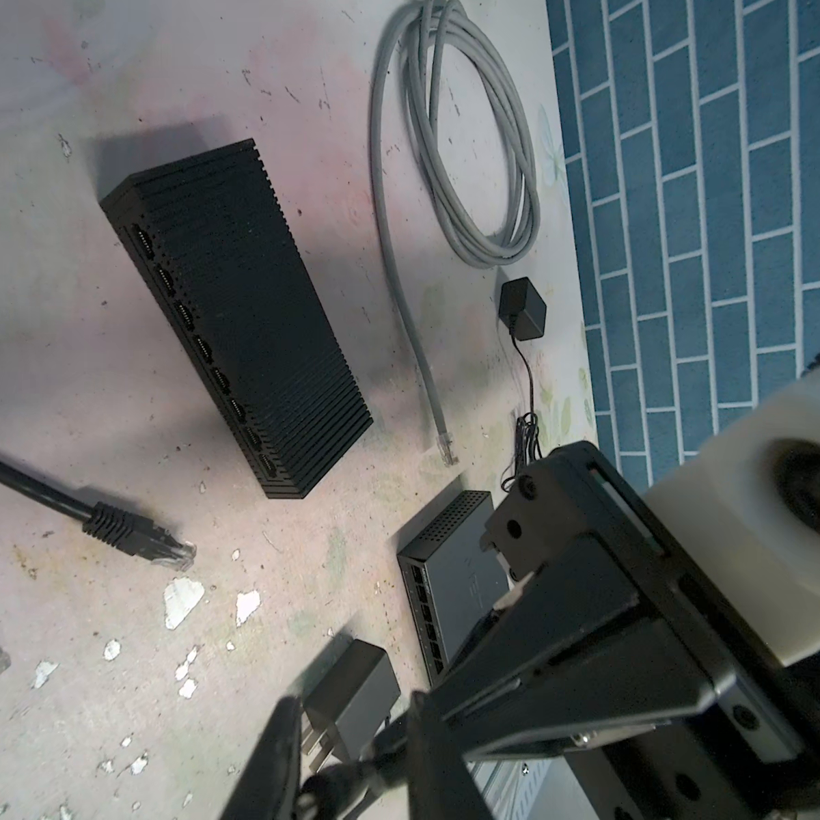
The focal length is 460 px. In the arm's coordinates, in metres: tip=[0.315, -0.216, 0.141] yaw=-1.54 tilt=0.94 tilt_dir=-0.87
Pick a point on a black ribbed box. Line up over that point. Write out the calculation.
Black ribbed box: at (197, 220)
Spot straight below the gripper: (103, 597)
Error right in the picture ≈ 0.020 m
Error up in the picture ≈ 0.140 m
Picture right, in the arm's axes = (cos(yaw), sin(yaw)) = (cos(-1.54), sin(-1.54)) = (0.031, -1.000)
Picture up, in the arm's axes = (-sin(yaw), cos(yaw)) = (1.000, 0.031)
Move = error right × picture right + error up × picture up = 0.020 × (0.031, -1.000) + 0.140 × (1.000, 0.031) = (0.141, -0.016) m
New position = tip + move = (0.315, -0.216) + (0.141, -0.016) = (0.456, -0.232) m
Distance to move = √(0.141² + (-0.016)²) = 0.142 m
Lined up before moving (within 0.02 m)? 0.142 ≥ 0.02, so no
